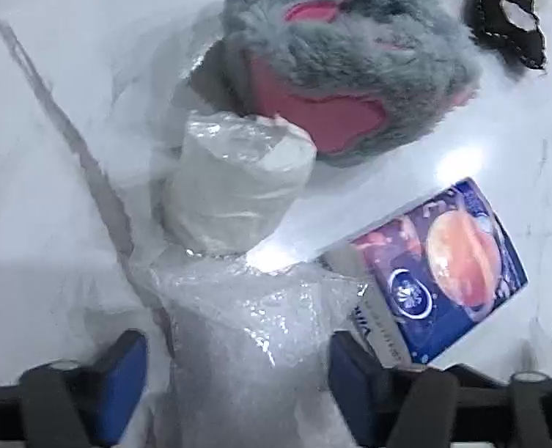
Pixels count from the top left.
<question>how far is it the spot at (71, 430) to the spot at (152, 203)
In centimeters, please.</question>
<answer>11.5 cm</answer>
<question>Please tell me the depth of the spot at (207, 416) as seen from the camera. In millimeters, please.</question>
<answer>148 mm</answer>
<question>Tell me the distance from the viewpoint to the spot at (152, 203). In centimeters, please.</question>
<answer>18.4 cm</answer>
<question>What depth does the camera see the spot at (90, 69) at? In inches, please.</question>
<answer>7.5 in</answer>
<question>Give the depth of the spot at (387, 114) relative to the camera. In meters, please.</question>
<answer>0.182 m</answer>
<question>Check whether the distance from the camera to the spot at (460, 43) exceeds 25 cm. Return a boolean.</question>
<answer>False</answer>
